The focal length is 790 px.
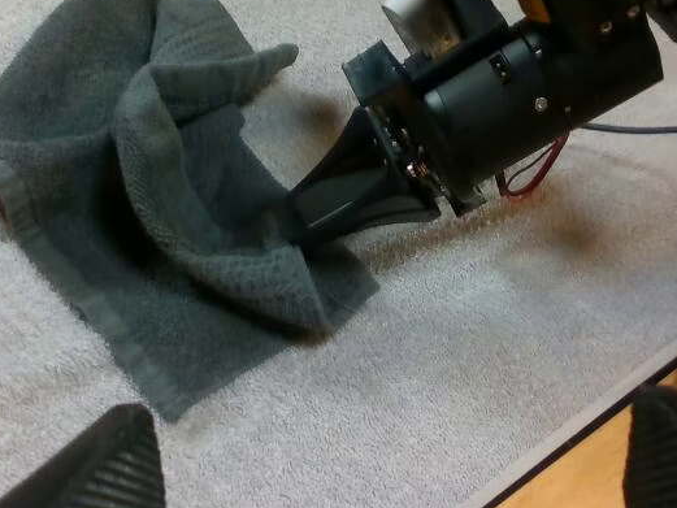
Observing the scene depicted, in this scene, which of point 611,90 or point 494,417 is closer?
point 611,90

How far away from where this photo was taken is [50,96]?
415mm

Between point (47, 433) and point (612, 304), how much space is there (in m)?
0.32

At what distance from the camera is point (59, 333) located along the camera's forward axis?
1.195 feet

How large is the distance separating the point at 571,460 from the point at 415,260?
0.443 feet

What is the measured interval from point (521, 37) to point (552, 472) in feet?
0.71

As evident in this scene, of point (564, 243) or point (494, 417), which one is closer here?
point (494, 417)

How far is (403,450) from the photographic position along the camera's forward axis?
15.09 inches

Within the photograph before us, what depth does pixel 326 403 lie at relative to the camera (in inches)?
15.14

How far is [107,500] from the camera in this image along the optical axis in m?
0.09

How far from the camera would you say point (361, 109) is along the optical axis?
1.123 feet

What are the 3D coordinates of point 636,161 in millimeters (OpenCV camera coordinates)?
(212, -66, 562)

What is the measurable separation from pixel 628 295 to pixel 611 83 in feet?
0.63

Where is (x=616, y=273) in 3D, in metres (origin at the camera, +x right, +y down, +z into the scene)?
(0.174, 0.012, 0.494)

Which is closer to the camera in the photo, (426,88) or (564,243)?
(426,88)

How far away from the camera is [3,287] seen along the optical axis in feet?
1.21

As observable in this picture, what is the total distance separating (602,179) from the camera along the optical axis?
1.768 ft
